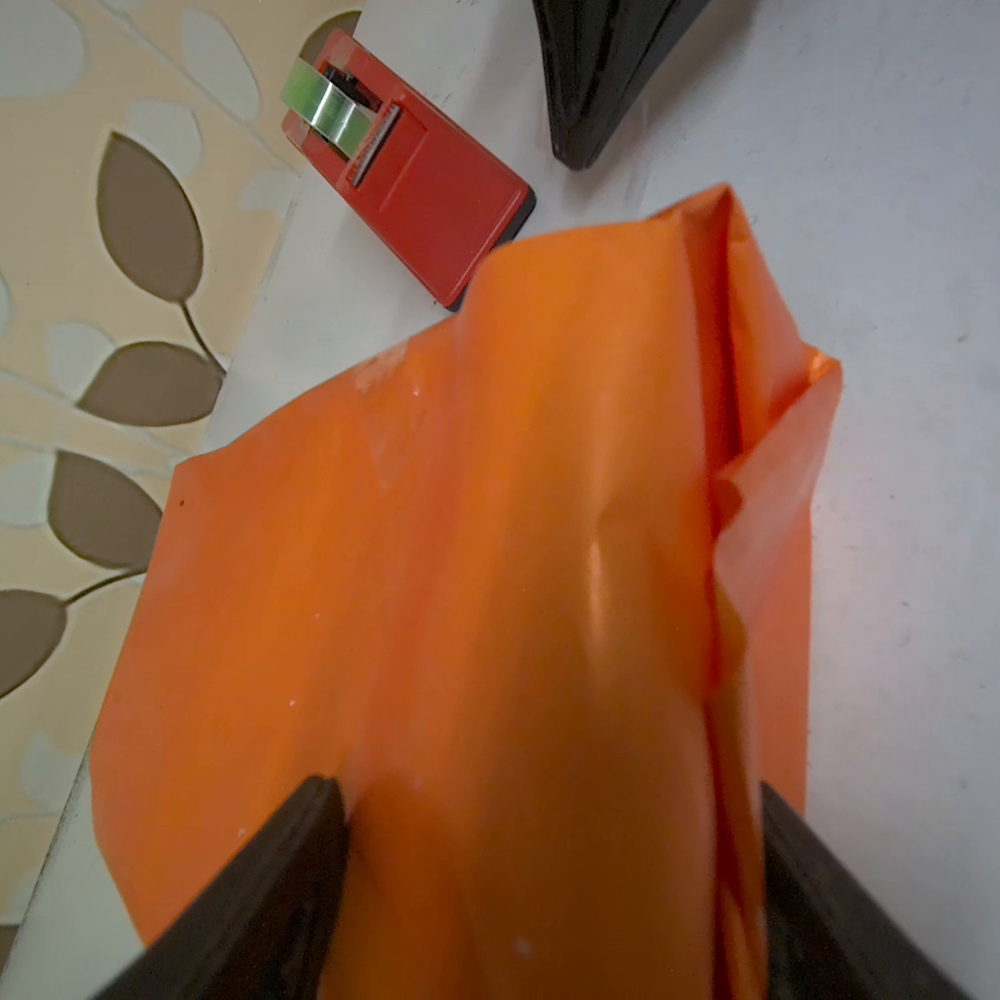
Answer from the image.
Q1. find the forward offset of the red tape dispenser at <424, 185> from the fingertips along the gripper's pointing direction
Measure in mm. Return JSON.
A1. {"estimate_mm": 192}

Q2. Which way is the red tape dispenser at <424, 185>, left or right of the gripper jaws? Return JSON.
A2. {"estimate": "left"}

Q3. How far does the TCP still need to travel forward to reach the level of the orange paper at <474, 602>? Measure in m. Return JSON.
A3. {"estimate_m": 0.006}

